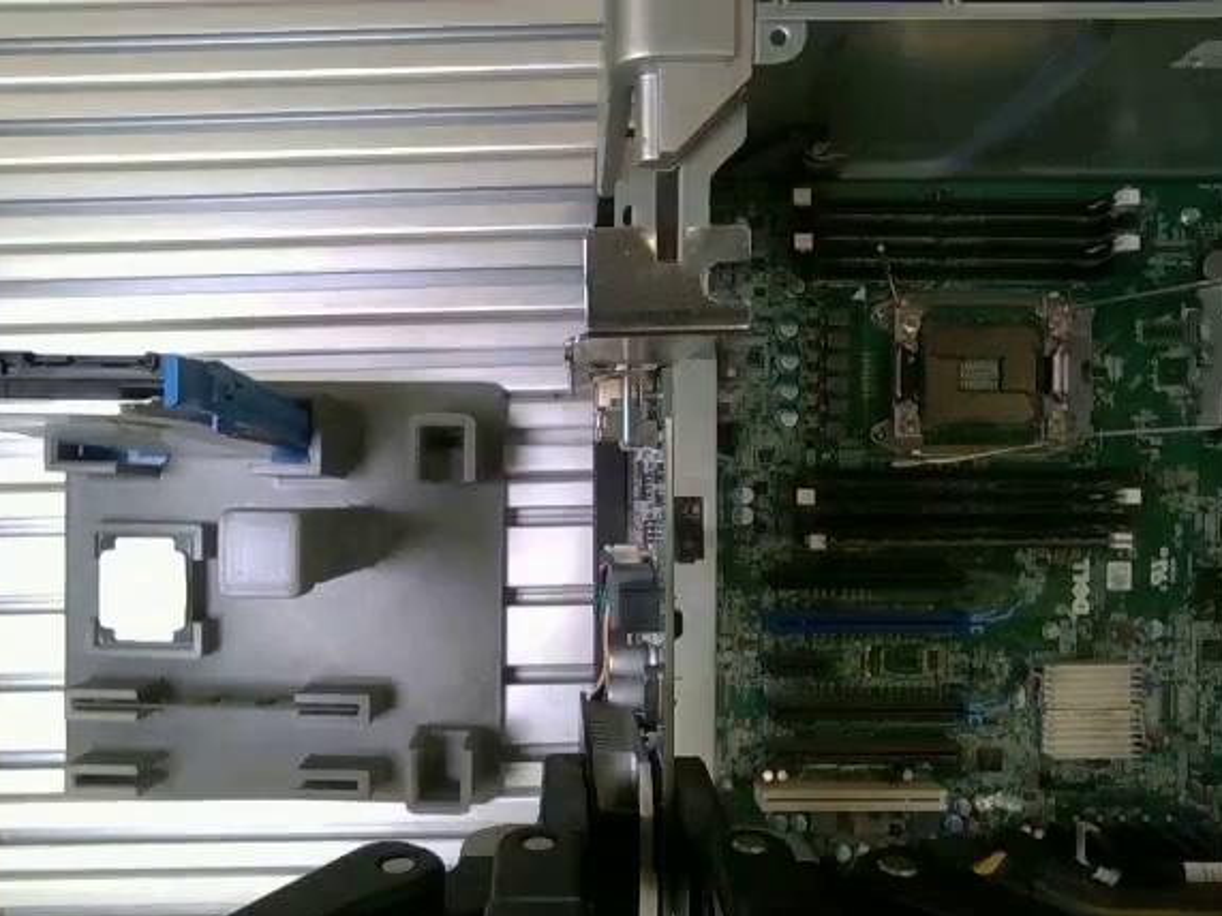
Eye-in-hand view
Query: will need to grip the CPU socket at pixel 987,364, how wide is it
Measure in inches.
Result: 3.3 inches
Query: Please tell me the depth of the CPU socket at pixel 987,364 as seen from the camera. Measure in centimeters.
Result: 39.1 centimeters
